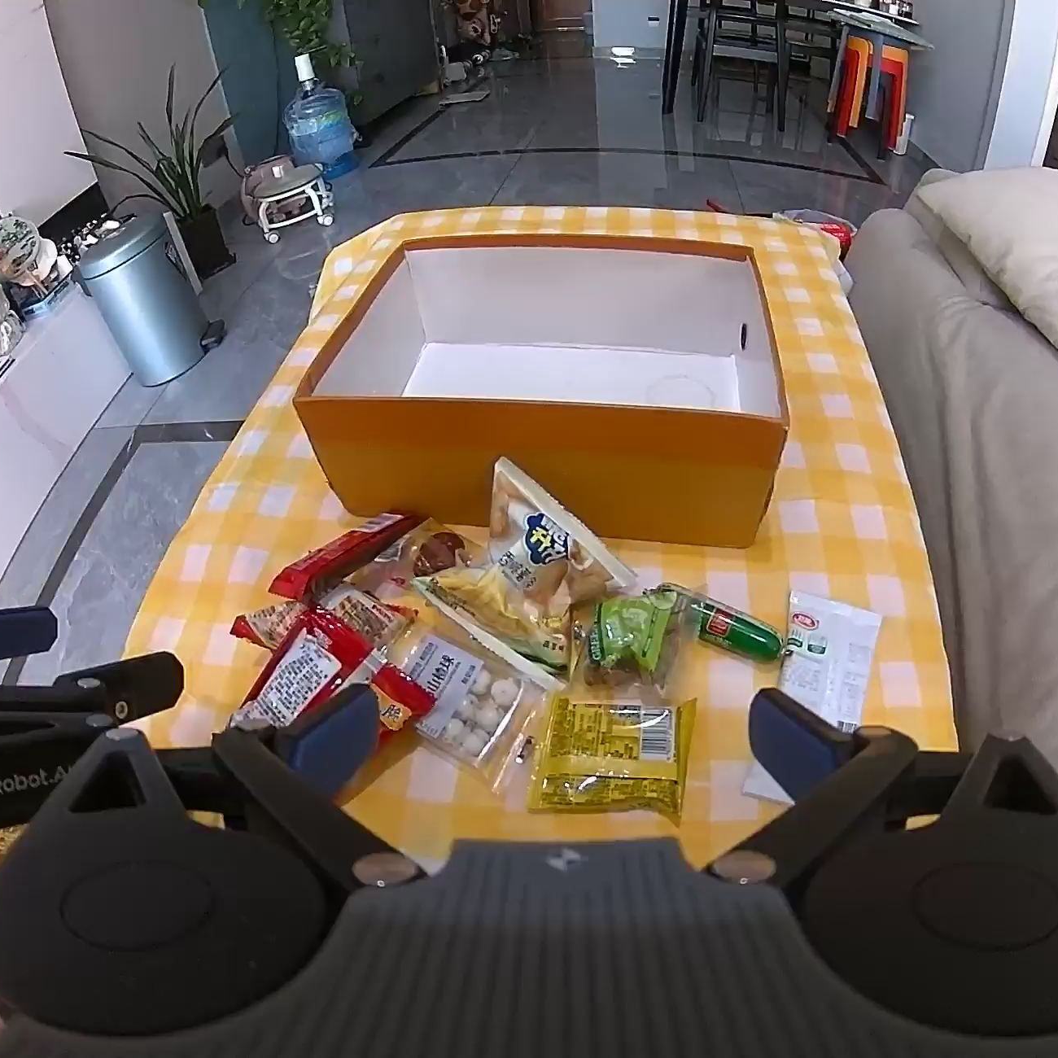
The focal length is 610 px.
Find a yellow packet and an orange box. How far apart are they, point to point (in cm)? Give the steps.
Yellow packet: at (605, 754), depth ≈ 31.3 cm
Orange box: at (614, 365), depth ≈ 52.0 cm
Offset across the image ≈ 27.2 cm
Depth offset = 52.0 - 31.3 = 20.7 cm
Total distance = sqrt(offset across the image^2 + depth offset^2) = sqrt(27.2^2 + 20.7^2) = 34.2 cm
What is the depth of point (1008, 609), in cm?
45.9
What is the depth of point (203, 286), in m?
1.578
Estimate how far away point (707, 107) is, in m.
2.454
